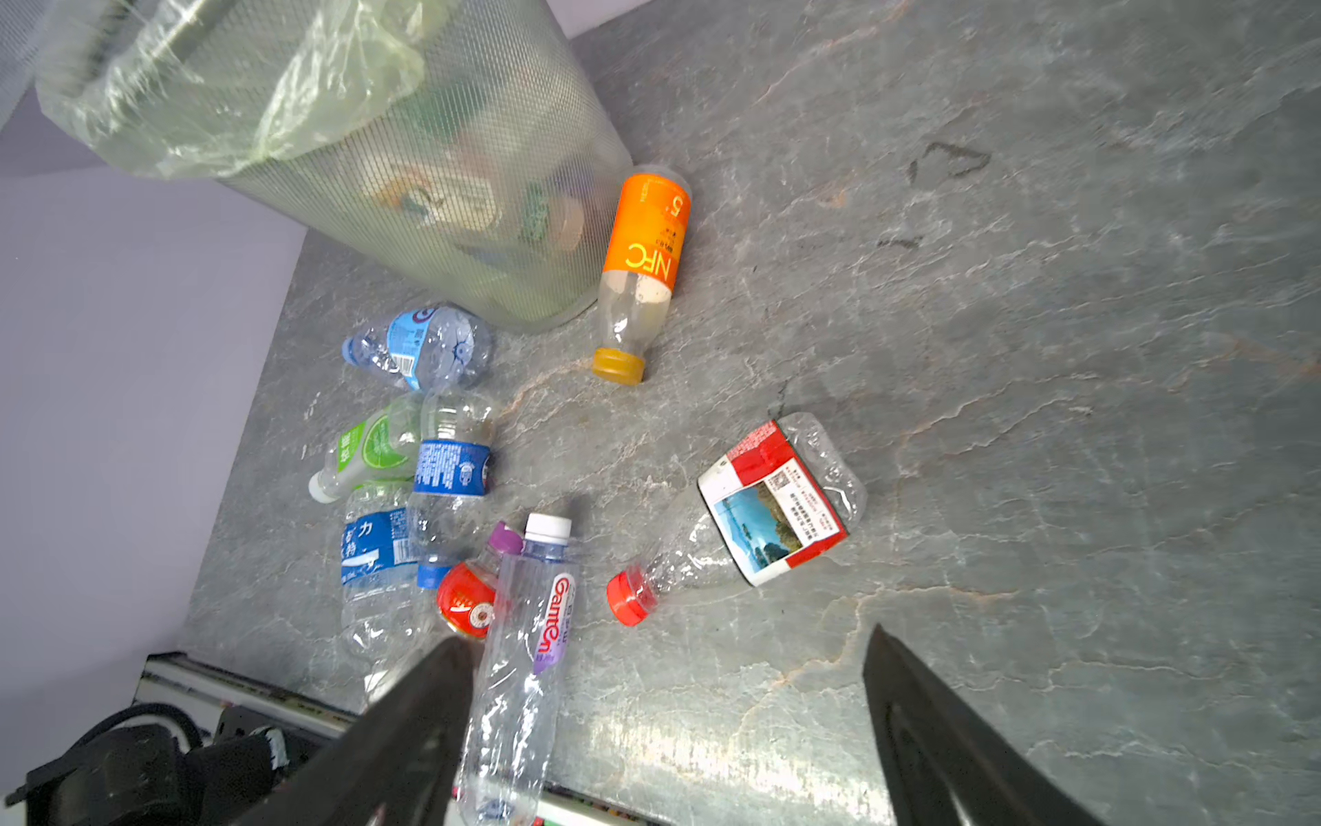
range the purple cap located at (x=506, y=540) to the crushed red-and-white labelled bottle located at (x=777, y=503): 21.8 centimetres
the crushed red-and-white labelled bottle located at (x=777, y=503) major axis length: 16.8 centimetres
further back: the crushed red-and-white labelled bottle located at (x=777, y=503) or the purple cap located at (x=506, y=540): The purple cap
